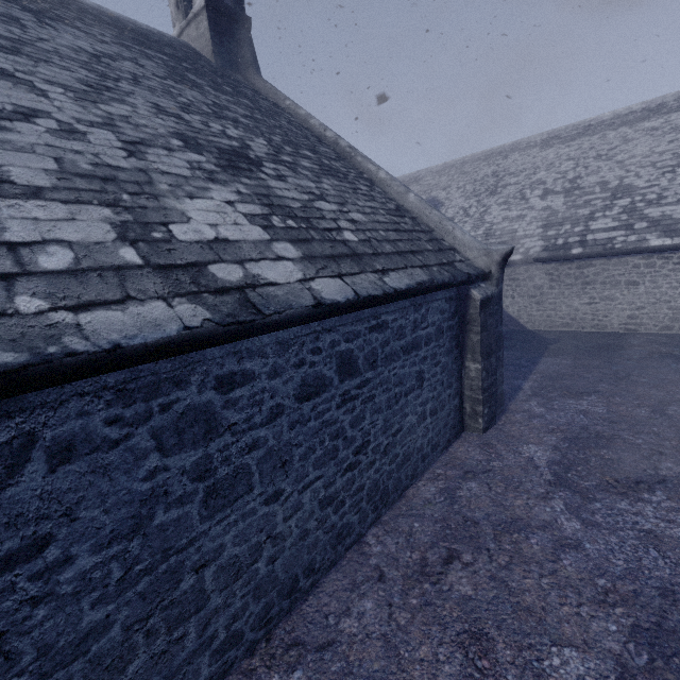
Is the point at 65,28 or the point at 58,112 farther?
the point at 65,28

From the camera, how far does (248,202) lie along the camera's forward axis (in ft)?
12.9

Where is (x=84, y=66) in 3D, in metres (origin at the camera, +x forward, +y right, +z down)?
(4.49, -3.38, -3.61)

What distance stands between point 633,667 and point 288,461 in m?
3.08

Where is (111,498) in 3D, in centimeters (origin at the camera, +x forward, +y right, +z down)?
(211, -142, 99)

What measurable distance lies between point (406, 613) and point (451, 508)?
5.12 feet

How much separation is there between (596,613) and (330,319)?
3558 millimetres

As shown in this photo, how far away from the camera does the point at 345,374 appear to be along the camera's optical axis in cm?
373

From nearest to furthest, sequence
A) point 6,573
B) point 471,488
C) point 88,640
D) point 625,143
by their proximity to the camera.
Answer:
point 6,573
point 88,640
point 471,488
point 625,143

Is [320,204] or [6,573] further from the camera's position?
[320,204]

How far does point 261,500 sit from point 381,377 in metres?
1.99

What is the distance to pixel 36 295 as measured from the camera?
194cm

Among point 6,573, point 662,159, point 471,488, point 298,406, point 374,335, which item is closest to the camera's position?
point 6,573

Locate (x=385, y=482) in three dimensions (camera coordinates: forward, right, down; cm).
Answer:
(443, 59, 186)

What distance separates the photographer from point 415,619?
309 centimetres

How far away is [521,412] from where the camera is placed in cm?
687

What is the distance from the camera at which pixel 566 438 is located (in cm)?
577

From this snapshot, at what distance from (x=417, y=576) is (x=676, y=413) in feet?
19.8

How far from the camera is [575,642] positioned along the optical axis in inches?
109

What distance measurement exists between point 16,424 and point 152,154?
3.13 metres

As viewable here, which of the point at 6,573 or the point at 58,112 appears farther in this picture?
the point at 58,112

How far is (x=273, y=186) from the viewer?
181 inches

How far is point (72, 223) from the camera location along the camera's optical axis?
2455mm
